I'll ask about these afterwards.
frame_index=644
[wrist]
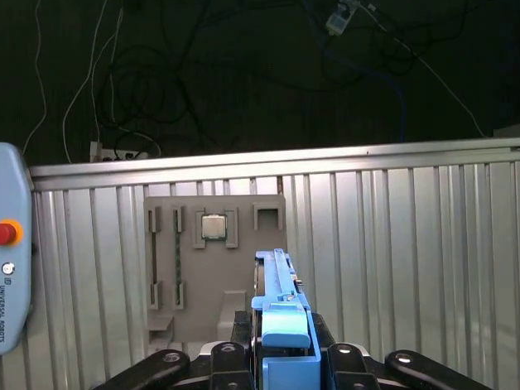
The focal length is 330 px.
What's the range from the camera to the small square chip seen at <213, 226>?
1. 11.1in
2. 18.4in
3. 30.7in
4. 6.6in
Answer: 2
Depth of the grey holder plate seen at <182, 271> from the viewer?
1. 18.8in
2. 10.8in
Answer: 1
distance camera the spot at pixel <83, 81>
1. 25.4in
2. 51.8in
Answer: 2
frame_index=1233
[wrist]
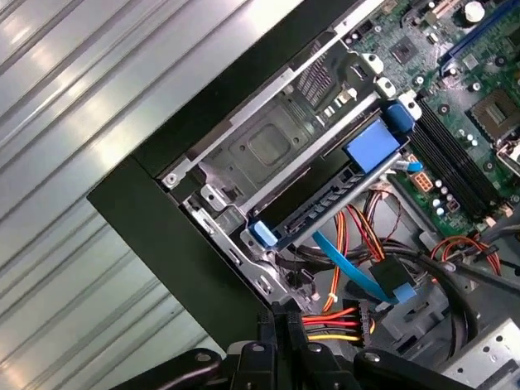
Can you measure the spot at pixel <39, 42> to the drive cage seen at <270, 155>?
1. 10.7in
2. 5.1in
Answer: 1
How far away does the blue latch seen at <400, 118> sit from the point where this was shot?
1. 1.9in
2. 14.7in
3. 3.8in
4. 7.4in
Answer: 4
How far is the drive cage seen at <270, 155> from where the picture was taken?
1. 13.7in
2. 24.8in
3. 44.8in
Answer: 1
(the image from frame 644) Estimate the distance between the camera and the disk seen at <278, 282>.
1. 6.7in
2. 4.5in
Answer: 1
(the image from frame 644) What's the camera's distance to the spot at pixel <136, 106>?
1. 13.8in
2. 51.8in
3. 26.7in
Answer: 2
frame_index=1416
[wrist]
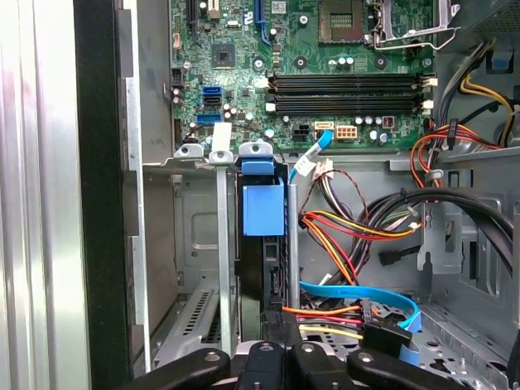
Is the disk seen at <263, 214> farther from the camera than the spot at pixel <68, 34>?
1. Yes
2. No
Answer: 2
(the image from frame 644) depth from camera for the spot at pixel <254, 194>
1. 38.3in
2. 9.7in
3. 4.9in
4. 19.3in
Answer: 4
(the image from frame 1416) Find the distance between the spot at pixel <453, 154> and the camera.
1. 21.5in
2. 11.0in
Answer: 2
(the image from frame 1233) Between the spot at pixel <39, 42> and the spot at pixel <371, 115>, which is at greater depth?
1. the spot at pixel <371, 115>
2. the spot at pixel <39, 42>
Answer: 2
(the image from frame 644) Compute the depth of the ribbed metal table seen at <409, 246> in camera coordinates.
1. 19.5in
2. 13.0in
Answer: 1
